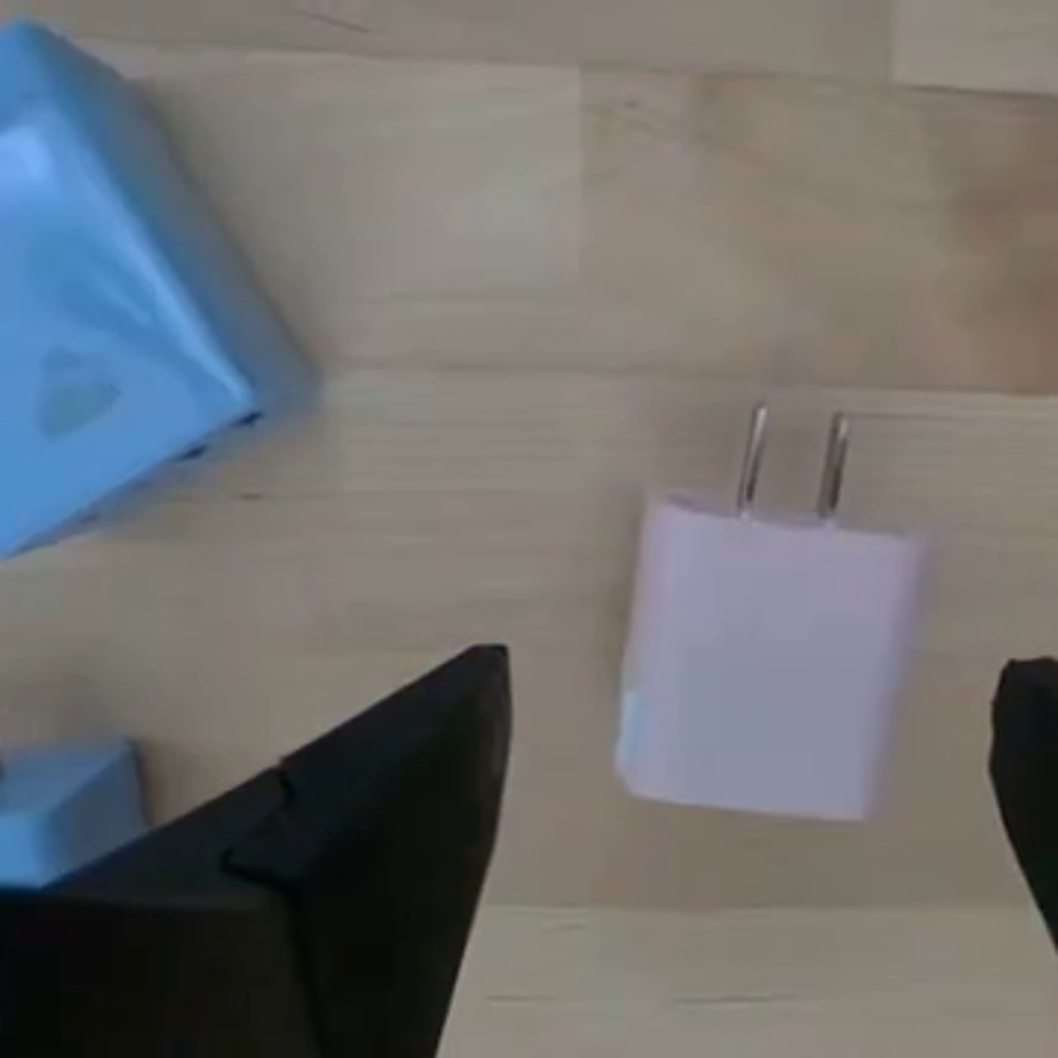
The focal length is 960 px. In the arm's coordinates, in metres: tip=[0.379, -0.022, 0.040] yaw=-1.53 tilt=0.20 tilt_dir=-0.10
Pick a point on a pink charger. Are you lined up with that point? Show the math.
Pink charger: pixel (771, 653)
Spot straight below the gripper: (736, 618)
Error right in the image ≈ 0.006 m
Error up in the image ≈ -0.005 m
Image right, in the arm's axes = (cos(yaw), sin(yaw)) = (cos(-1.53), sin(-1.53)) = (0.041, -0.999)
Image up, in the arm's axes = (-sin(yaw), cos(yaw)) = (0.999, 0.041)
Move = error right × image right + error up × image up = 0.006 × (0.041, -0.999) + (-0.005) × (0.999, 0.041) = (-0.005, -0.006) m
Goal = tip + move = (0.379, -0.022) + (-0.005, -0.006) = (0.374, -0.028) m
Length of the move = √((-0.005)² + (-0.006)²) = 0.008 m
Lined up (within 0.02 m)? 0.008 < 0.02, so yes
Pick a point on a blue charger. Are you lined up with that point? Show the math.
Blue charger: pixel (13, 280)
Spot straight below the gripper: (736, 618)
Error right in the image ≈ -0.095 m
Error up in the image ≈ 0.047 m
Image right, in the arm's axes = (cos(yaw), sin(yaw)) = (cos(-1.53), sin(-1.53)) = (0.041, -0.999)
Image up, in the arm's axes = (-sin(yaw), cos(yaw)) = (0.999, 0.041)
Move = error right × image right + error up × image up = -0.095 × (0.041, -0.999) + 0.047 × (0.999, 0.041) = (0.043, 0.097) m
Goal = tip + move = (0.379, -0.022) + (0.043, 0.097) = (0.422, 0.075) m
Length of the move = √(0.043² + 0.097²) = 0.106 m
Lined up (within 0.02 m)? 0.106 ≥ 0.02, so no
